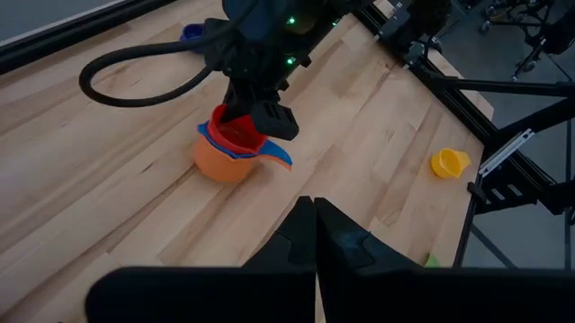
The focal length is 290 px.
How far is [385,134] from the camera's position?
0.625 m

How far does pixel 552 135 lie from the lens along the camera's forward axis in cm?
297.2

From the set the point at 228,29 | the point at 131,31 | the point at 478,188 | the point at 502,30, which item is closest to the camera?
the point at 228,29

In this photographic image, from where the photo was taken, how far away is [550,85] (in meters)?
0.622

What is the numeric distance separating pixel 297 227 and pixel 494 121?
94.6cm

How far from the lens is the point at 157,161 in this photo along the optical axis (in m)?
0.404

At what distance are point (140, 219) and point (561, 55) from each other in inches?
207.22

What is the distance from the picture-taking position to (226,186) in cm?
43.2

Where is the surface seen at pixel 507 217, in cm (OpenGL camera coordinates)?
(169.5, -43.1, -220.5)

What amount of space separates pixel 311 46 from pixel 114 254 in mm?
331

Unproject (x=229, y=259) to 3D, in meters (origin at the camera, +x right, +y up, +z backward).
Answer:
(-0.079, -0.133, -0.394)

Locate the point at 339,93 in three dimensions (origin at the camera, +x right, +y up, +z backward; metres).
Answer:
(0.110, 0.143, -0.613)

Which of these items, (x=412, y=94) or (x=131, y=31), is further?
(x=412, y=94)

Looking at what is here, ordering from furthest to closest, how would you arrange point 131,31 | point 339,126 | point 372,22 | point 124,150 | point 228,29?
point 372,22, point 339,126, point 131,31, point 124,150, point 228,29

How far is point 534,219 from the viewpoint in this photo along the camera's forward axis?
234.0cm

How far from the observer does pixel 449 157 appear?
0.643 metres

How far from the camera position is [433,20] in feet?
2.105

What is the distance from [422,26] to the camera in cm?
67.6

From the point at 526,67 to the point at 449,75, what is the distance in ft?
11.164

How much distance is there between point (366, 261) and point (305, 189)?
427 mm

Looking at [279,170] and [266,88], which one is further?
[279,170]

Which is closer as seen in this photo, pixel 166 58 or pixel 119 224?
pixel 119 224

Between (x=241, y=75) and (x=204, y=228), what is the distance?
0.210 m
